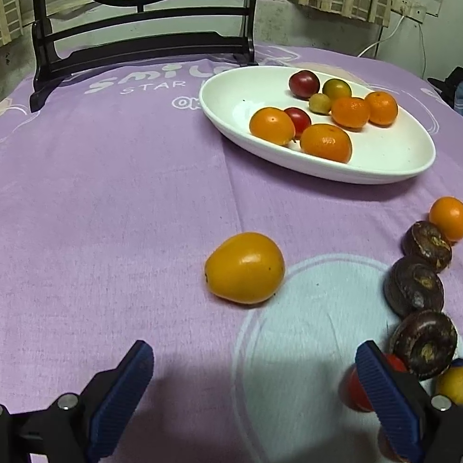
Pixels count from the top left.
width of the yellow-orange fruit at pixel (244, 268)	4 centimetres.
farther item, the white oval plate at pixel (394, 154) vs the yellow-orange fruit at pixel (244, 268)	The white oval plate.
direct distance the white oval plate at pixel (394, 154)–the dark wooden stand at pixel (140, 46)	41 centimetres.
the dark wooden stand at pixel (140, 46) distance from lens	34 centimetres.
